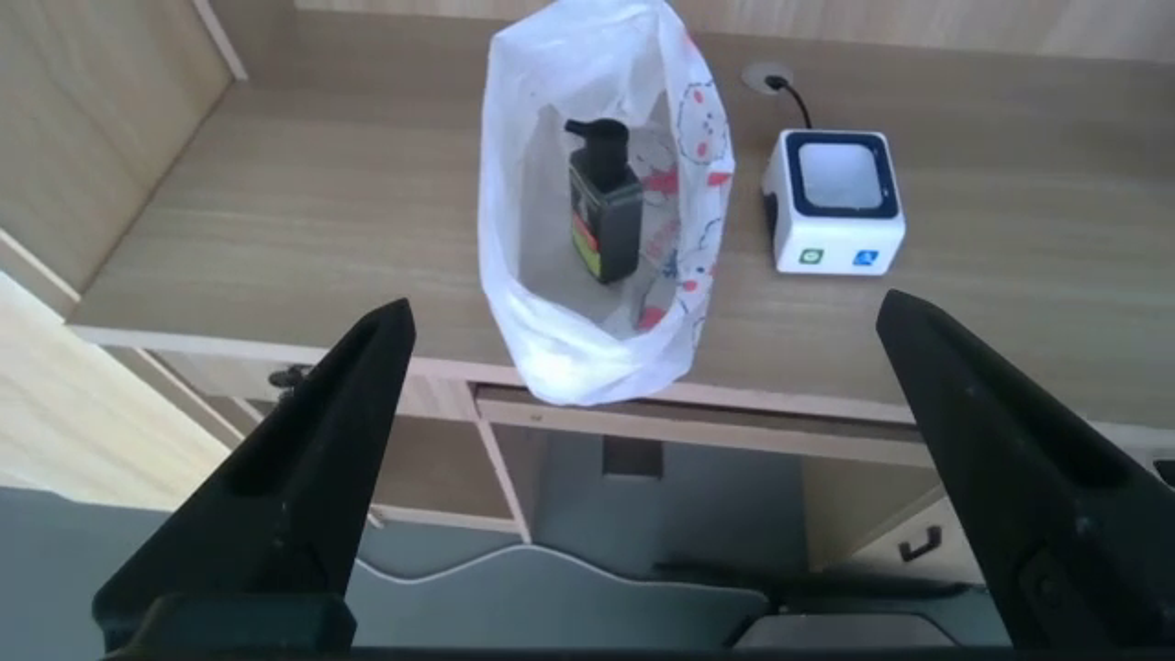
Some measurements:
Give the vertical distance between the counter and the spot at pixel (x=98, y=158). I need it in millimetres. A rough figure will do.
58 mm
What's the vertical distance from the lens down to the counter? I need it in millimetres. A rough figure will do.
413 mm
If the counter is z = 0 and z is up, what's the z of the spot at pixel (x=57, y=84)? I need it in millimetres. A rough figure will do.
117 mm
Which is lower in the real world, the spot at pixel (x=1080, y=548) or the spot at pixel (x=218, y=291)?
the spot at pixel (x=218, y=291)
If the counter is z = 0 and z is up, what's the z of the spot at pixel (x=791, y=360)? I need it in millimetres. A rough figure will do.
0 mm
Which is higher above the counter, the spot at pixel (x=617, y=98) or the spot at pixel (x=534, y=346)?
the spot at pixel (x=534, y=346)
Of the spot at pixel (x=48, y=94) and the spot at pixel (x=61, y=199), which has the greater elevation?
the spot at pixel (x=48, y=94)
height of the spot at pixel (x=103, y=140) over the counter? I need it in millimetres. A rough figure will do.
65 mm
